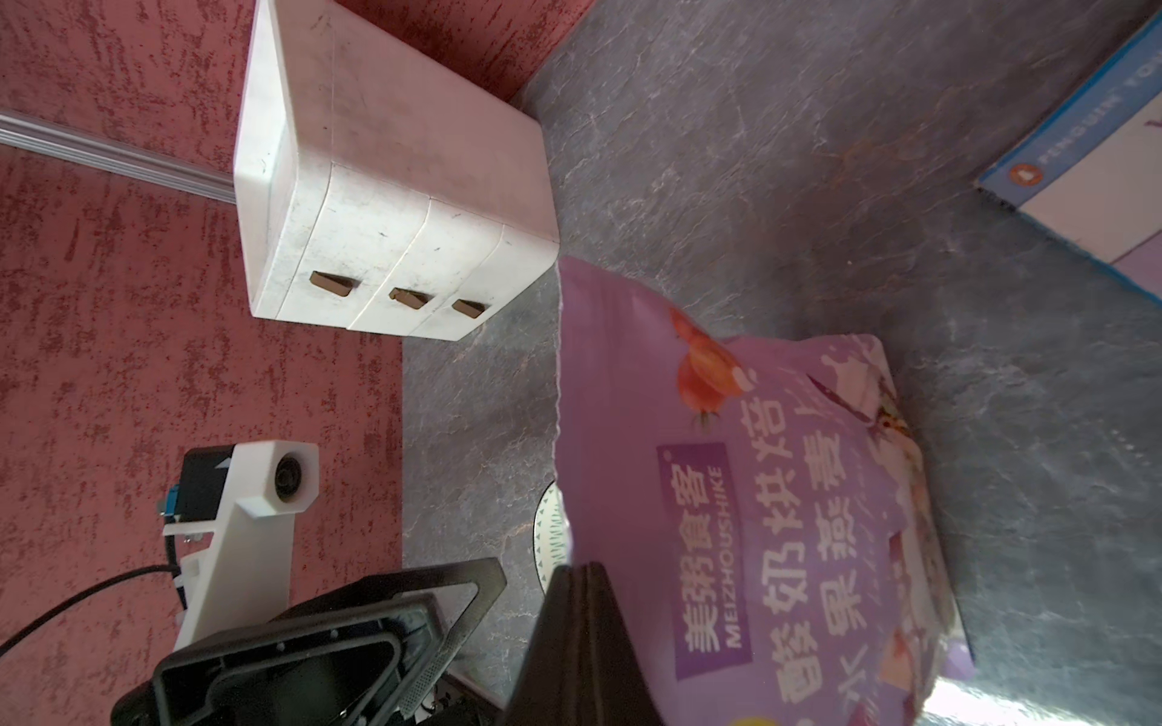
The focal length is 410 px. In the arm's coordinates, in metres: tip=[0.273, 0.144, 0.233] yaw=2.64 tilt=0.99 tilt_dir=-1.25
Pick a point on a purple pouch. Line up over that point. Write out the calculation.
Purple pouch: pixel (818, 535)
Spot straight below the gripper: (857, 488)
Offset right in the picture ≈ 0.024 m (measured parallel to the ground, though from here the point appears left of the landing spot)
Offset up in the picture ≈ 0.003 m
Picture right, in the arm's axes = (cos(yaw), sin(yaw)) = (cos(2.64), sin(2.64)) = (-0.877, 0.481)
Picture up, in the arm's axes = (-sin(yaw), cos(yaw)) = (-0.481, -0.877)
Move = offset right × picture right + offset up × picture up = 0.024 × (-0.877, 0.481) + 0.003 × (-0.481, -0.877) = (-0.022, 0.009) m
Target = tip + move = (0.273, 0.144) + (-0.022, 0.009) = (0.251, 0.153) m
Length of the move = √((-0.022)² + 0.009²) = 0.024 m
Lined up before the move (within 0.02 m)? 0.024 ≥ 0.02, so no
